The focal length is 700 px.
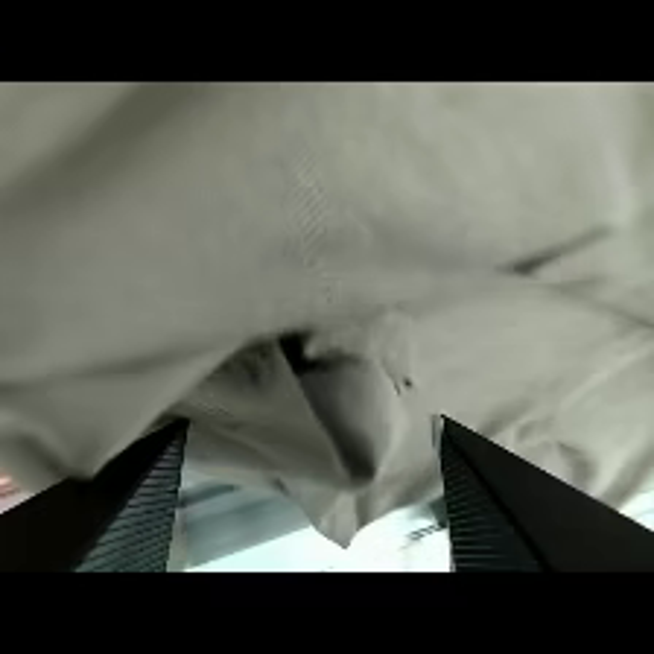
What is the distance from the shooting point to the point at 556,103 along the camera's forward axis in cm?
21.4

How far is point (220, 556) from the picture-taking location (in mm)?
311

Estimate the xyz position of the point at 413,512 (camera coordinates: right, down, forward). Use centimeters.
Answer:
(5.3, 8.5, 34.3)

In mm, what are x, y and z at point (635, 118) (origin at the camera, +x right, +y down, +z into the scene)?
(108, -72, 229)

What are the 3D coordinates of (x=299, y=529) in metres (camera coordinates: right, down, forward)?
(-0.002, 0.087, 0.319)

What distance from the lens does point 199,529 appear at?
0.293m

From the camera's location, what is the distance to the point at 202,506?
283 millimetres

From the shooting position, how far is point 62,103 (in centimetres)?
16.2

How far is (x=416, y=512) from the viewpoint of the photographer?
34.4cm

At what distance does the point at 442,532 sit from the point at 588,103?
0.230m

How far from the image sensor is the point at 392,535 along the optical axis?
0.351 meters

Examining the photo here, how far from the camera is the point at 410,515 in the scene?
0.344m

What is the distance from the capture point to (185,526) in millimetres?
287
